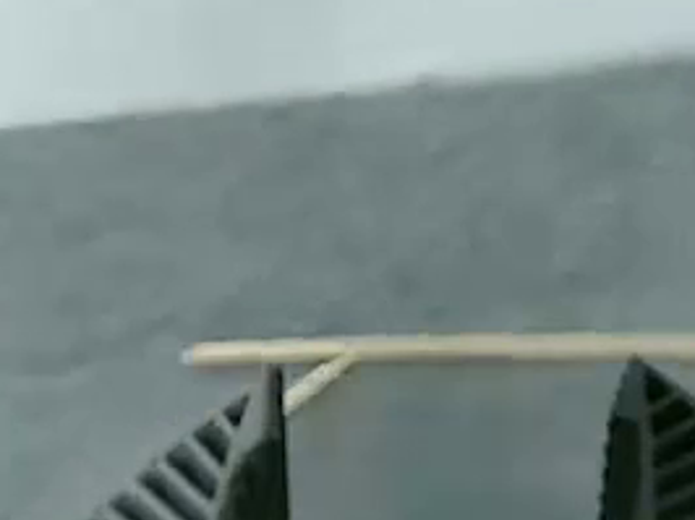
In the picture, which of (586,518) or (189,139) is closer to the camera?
(586,518)

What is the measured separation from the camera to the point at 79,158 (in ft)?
1.397

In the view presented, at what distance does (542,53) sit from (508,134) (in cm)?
3.9

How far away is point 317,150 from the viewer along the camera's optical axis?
1.442 feet

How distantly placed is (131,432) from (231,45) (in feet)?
0.470

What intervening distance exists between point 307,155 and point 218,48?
5.1 centimetres

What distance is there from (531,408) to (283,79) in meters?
0.155

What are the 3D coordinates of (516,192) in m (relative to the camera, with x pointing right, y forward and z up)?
(0.063, 0.438, 0.025)

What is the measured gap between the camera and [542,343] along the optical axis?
15.69 inches

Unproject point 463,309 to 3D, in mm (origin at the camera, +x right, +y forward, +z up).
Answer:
(40, 404, -17)

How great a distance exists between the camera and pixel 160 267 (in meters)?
0.401

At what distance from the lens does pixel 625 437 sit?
0.391 ft

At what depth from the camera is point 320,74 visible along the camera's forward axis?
0.446 m

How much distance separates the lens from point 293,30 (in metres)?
0.423

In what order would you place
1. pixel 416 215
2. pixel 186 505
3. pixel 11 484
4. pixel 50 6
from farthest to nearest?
pixel 416 215, pixel 50 6, pixel 11 484, pixel 186 505

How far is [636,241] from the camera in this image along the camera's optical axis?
0.430 metres

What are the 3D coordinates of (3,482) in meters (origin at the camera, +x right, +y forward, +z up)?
(-0.100, 0.351, -0.065)

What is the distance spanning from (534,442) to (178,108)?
0.181m

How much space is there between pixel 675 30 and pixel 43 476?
300 mm

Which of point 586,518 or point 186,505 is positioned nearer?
point 186,505

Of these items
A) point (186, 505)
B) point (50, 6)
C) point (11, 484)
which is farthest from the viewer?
point (50, 6)

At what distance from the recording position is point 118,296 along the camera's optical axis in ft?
1.289

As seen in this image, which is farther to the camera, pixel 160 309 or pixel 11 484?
pixel 160 309
